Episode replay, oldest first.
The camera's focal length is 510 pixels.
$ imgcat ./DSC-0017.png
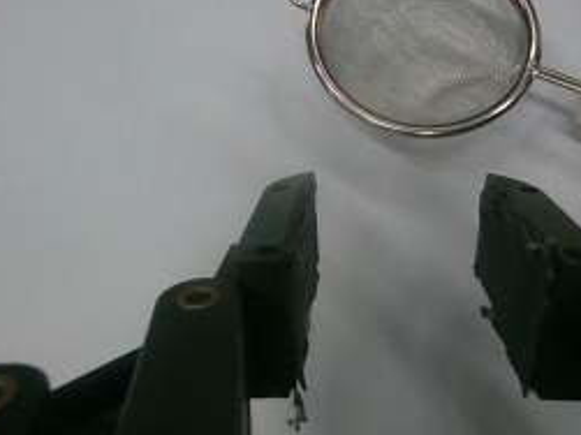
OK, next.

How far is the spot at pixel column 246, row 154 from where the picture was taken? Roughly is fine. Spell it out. seventeen centimetres
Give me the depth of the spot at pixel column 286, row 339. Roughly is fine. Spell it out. eight centimetres
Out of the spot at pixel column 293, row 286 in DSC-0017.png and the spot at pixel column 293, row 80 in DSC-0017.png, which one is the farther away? the spot at pixel column 293, row 80 in DSC-0017.png
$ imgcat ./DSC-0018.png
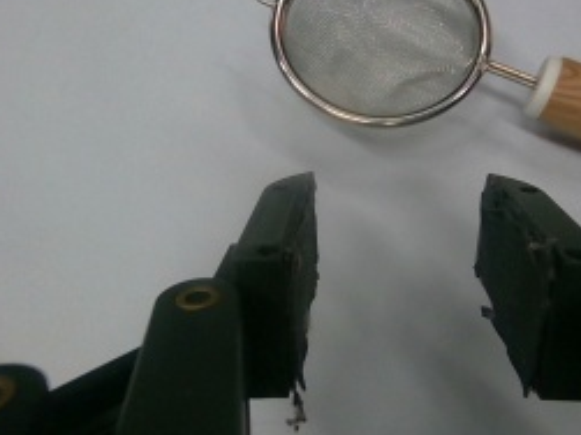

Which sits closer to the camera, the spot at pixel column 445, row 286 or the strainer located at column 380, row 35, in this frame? the spot at pixel column 445, row 286
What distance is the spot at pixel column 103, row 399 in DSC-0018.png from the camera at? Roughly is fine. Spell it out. seven centimetres
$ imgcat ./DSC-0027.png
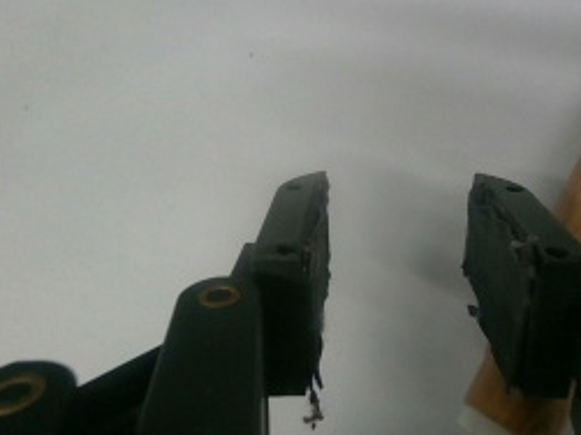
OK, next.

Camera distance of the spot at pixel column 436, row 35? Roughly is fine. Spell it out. fifteen centimetres
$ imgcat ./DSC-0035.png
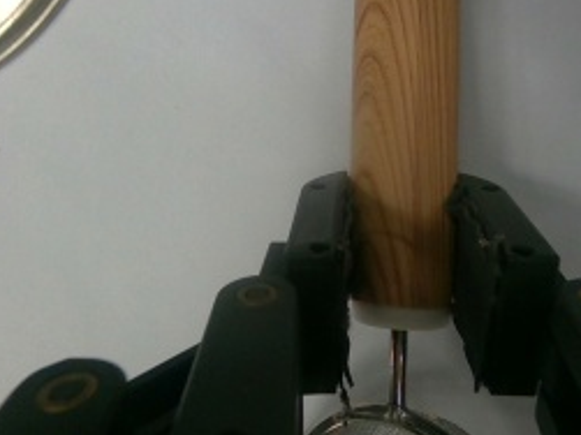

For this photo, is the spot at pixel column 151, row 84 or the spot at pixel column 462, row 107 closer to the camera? the spot at pixel column 462, row 107
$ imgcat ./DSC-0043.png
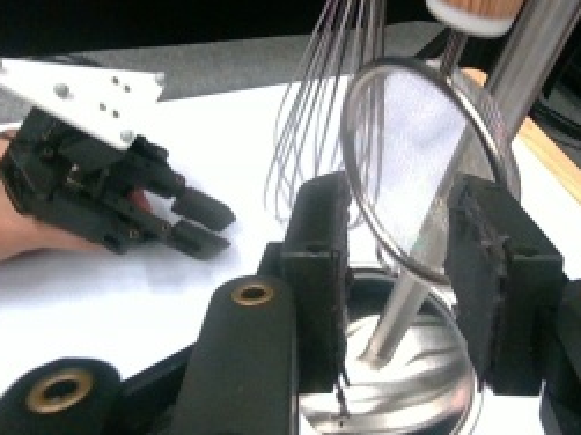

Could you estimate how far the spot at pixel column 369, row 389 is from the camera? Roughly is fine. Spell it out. thirty-two centimetres
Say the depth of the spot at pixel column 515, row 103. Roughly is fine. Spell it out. sixteen centimetres
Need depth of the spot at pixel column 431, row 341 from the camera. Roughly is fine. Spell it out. thirty-four centimetres
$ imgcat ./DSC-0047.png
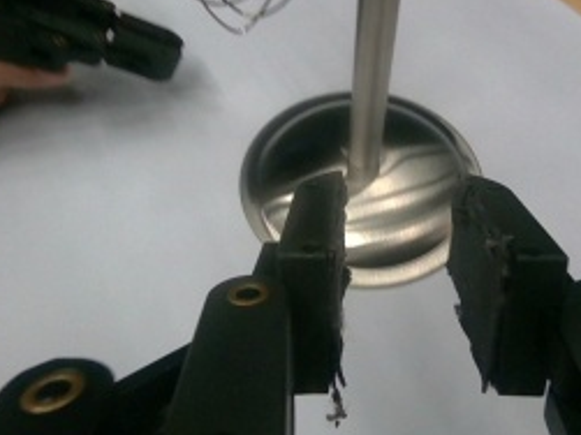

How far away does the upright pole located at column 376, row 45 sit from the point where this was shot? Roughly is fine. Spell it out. twenty-two centimetres
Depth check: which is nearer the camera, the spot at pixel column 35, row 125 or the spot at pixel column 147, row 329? the spot at pixel column 147, row 329
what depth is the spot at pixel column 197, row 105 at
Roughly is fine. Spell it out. thirty-five centimetres
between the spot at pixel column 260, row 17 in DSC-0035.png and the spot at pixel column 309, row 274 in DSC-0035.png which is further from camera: the spot at pixel column 260, row 17 in DSC-0035.png
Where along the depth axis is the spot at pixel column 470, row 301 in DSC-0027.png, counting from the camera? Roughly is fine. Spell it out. twelve centimetres
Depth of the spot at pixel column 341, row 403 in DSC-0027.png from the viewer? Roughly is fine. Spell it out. thirteen centimetres
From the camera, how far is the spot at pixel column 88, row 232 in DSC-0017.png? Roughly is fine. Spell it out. seventeen centimetres
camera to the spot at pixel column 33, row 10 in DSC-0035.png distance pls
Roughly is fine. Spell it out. fourteen centimetres
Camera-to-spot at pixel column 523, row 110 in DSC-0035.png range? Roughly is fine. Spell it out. eleven centimetres
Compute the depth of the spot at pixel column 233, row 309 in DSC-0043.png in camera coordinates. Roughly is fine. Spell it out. seven centimetres
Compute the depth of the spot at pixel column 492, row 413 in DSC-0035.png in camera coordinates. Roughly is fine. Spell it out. twelve centimetres
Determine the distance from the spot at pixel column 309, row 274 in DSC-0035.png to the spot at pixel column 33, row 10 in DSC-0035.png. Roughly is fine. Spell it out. eleven centimetres
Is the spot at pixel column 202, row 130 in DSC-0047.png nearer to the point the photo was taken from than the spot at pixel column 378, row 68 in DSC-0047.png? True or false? false
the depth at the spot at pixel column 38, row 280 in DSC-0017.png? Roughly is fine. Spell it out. sixteen centimetres
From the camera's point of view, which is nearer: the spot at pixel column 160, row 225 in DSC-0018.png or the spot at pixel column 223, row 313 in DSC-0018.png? the spot at pixel column 223, row 313 in DSC-0018.png
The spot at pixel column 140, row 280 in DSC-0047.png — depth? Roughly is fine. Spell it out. twenty-eight centimetres
